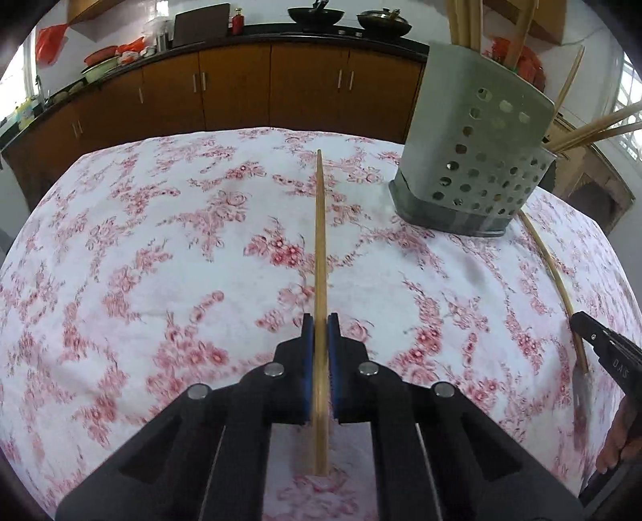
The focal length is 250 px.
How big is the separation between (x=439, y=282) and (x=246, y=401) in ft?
0.465

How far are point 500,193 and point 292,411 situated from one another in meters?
0.205

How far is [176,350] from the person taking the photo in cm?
11.0

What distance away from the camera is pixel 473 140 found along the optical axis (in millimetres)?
125

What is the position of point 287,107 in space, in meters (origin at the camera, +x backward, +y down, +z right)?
(-1.090, -0.801, -0.172)

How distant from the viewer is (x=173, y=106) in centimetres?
98.6

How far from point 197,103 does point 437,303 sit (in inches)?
56.40

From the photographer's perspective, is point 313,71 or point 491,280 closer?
point 491,280

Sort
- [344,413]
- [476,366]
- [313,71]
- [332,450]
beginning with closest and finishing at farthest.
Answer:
[344,413] → [332,450] → [476,366] → [313,71]

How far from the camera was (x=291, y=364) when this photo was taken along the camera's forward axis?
0.260ft

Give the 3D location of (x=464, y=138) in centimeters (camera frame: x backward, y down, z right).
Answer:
(-12.5, -8.0, 9.4)

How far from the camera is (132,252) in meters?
0.143

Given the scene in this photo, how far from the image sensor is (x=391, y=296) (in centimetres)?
14.5

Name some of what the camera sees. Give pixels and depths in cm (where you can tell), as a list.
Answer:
- red bag (50, 36)
- white floral cloth (160, 261): 14.2 cm

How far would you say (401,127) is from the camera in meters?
1.175

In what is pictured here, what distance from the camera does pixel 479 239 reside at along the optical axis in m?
0.190

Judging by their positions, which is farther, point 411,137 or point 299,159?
point 299,159

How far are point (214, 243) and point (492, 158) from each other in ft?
0.667
